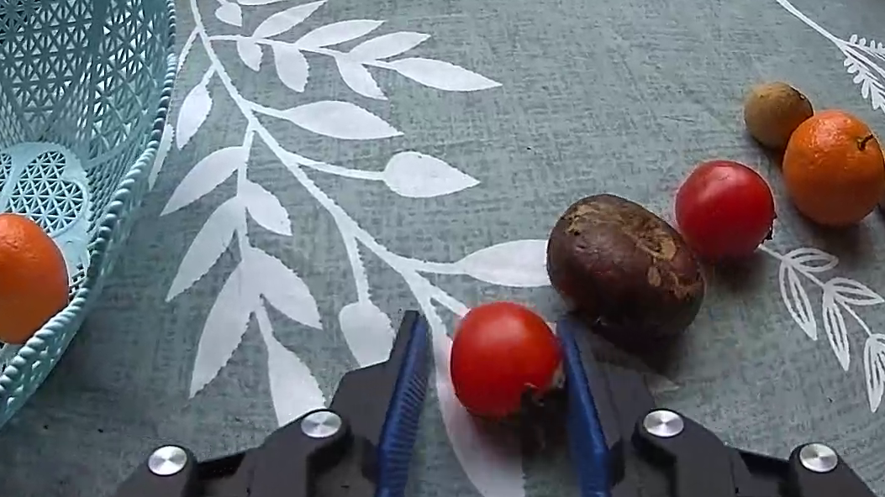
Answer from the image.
**Any idea how wide the red tomato seen at <504, 352> is in cm? Digits only.**
2.6

**How far back from the lens is the light blue lattice basket seen at <71, 147> in cm? Digits only.**
16.2

**If I'm looking through this camera, how far away is the red tomato seen at <504, 352> in cm? Digits only.**
10.7

**how far away is the light blue lattice basket seen at <71, 147> from the red tomato seen at <504, 352>
[cm] Digits only.**
19.2

